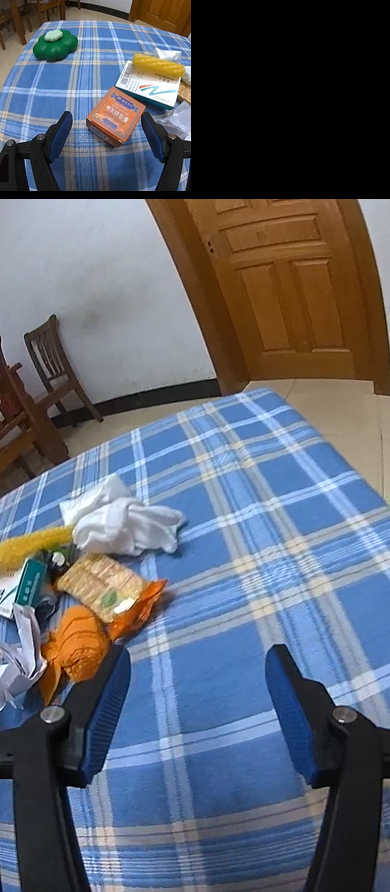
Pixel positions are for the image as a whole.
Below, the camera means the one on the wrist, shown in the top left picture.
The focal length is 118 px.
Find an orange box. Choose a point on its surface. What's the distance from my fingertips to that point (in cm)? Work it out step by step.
Where the fingertips would meet: pixel (107, 113), depth ≈ 13.1 cm
Orange box: pixel (116, 122), depth ≈ 10.6 cm
Forward = object depth - fingertip depth = 10.6 - 13.1 = -2.5 cm
Right of the fingertips ≈ 0.8 cm
Down from the fingertips ≈ 0.3 cm
Total distance = √(forward² + right² + down²) = √((-2.5)² + 0.8² + 0.3²) = 2.6 cm
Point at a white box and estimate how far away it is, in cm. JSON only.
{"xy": [149, 87], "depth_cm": 15.3}
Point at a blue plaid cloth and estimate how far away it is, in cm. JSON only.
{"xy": [52, 78], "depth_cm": 18.1}
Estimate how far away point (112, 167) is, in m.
0.113
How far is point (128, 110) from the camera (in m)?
0.115
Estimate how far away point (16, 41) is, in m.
1.129
